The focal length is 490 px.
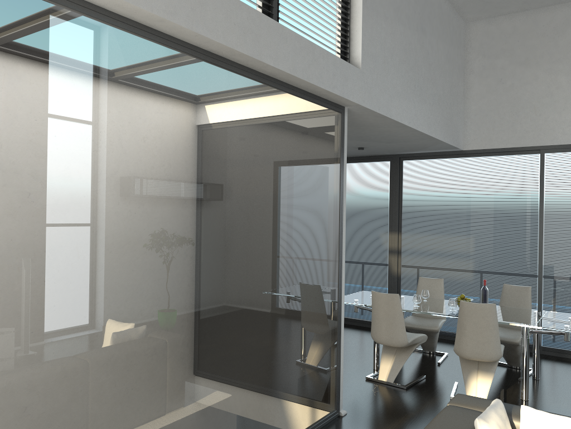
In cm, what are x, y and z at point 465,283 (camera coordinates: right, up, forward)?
(255, -97, 699)

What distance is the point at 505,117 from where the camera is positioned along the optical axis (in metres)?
6.69

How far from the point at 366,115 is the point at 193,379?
116 inches

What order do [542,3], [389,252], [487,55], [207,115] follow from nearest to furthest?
[207,115]
[542,3]
[487,55]
[389,252]

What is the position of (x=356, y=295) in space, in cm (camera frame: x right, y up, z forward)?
(90, -103, 627)

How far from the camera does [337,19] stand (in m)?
4.23

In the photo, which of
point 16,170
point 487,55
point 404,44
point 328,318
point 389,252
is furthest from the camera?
point 389,252

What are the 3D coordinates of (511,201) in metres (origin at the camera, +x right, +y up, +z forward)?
(3.04, 0.17, 6.67)

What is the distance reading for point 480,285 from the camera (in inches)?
269

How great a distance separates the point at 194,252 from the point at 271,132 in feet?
3.53

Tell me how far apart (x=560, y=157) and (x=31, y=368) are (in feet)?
21.0

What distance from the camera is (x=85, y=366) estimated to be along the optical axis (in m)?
2.27

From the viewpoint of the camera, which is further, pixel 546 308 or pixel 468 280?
pixel 468 280

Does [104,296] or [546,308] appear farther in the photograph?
[546,308]

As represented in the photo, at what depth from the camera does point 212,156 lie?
2.95 metres

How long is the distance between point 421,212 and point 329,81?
4035mm

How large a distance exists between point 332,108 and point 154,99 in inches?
75.6

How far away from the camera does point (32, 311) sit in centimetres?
206

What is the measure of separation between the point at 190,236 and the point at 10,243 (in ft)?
3.28

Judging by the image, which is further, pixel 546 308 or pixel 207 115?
pixel 546 308

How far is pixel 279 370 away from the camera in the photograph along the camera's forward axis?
3561 mm

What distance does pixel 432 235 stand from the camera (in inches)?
285

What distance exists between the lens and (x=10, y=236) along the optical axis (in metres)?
1.98
